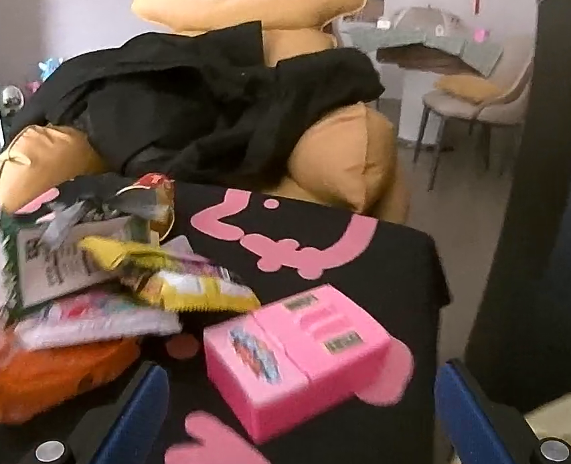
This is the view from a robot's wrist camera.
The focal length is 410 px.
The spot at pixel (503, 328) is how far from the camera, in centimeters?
56.8

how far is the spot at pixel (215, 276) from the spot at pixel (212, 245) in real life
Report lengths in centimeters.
16.6

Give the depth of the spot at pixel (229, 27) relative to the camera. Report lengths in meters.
0.928

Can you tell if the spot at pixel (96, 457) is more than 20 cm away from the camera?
no

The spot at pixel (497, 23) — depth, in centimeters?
336.9

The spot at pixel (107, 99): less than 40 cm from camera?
no

